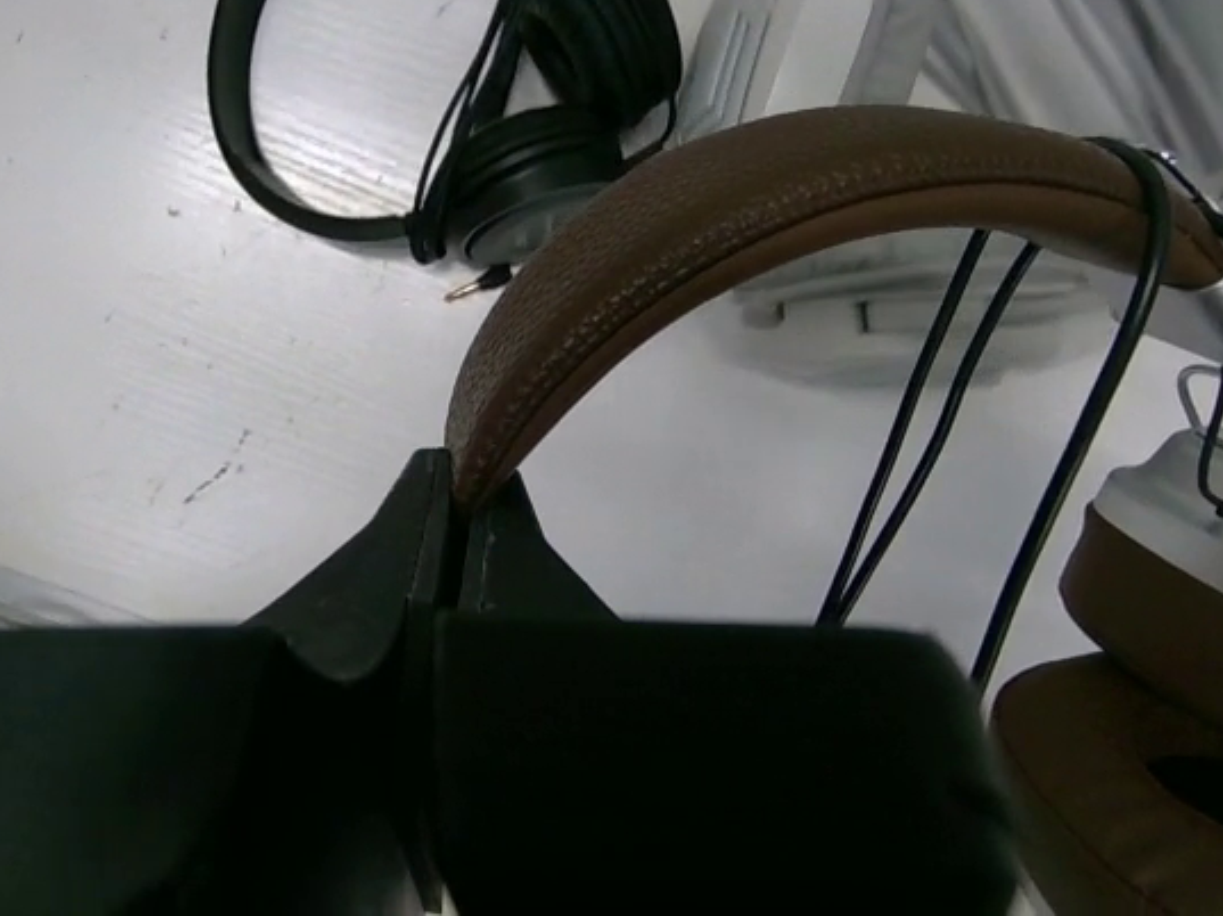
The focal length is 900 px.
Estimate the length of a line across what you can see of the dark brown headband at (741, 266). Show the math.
Real size ≈ 8.8 cm
Edge pixels: (462, 365), (1091, 143)
Size in pixels = √((1091 - 462)² + (365 - 143)²) = 667 px
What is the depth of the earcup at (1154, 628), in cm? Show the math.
Real size ≈ 2.2 cm
Edge pixels: (1127, 670), (1190, 575)
Size in pixels = √((1190 - 1127)² + (670 - 575)²) = 114 px
Distance from the camera = focal length × real size / size in pixels = 900 × 2.2 / 114 = 17.4 cm
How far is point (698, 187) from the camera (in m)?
0.11
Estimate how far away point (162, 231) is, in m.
0.35
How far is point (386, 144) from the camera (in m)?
0.35
